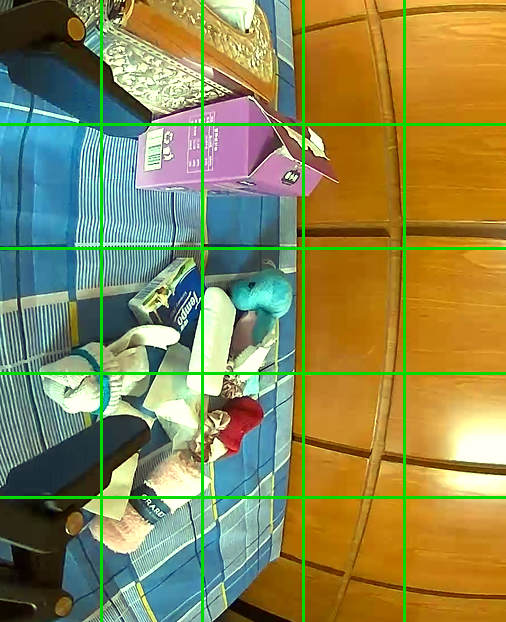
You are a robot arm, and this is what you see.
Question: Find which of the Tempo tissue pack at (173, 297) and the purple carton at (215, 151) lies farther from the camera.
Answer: the Tempo tissue pack

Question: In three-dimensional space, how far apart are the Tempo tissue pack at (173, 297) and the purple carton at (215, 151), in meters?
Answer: 0.134 metres

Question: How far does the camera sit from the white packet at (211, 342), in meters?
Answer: 0.315 metres

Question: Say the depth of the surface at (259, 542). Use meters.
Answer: 0.560 metres

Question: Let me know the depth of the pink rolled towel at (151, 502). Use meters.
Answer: 0.275 metres

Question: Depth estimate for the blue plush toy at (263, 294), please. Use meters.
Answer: 0.384 metres

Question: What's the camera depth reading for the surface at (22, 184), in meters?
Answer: 0.186 metres

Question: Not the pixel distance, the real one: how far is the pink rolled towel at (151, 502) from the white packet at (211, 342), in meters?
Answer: 0.164 metres

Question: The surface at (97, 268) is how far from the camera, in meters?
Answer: 0.254 metres

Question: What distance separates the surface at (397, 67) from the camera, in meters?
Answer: 0.414 metres

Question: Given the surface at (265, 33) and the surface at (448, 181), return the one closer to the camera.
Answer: the surface at (265, 33)

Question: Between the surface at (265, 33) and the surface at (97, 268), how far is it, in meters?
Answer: 0.248 metres

